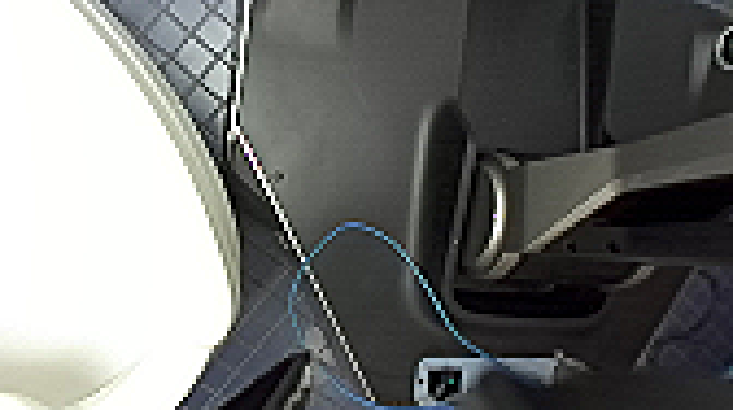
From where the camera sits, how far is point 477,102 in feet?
1.502

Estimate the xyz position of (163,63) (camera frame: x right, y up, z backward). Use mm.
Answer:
(-316, 245, -626)

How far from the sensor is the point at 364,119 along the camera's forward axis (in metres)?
0.400

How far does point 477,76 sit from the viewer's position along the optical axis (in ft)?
1.508

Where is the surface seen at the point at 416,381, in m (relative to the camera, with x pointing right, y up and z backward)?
(0.059, -0.176, -0.412)

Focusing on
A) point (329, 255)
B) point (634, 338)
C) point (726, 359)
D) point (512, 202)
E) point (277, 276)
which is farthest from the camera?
point (726, 359)

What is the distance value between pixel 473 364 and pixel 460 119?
260mm

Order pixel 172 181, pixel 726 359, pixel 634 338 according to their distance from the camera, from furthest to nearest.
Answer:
1. pixel 726 359
2. pixel 634 338
3. pixel 172 181

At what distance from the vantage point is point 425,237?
41.0cm

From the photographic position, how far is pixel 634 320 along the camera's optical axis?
0.481 m

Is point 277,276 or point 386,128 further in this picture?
point 277,276

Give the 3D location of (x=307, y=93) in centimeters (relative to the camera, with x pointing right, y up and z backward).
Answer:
(-5.2, 12.1, -38.7)

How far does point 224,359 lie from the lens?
72.9 cm

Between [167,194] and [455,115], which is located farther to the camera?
[455,115]

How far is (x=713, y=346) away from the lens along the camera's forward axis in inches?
35.21

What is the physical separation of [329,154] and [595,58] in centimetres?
36.1

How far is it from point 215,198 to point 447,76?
27.8 centimetres

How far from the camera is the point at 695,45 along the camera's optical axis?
488mm

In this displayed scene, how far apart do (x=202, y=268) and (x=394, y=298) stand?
217 mm

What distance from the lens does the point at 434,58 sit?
41.4 centimetres

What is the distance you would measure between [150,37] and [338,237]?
48.7 cm

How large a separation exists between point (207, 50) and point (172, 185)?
0.487 m

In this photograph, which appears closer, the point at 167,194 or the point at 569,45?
the point at 167,194
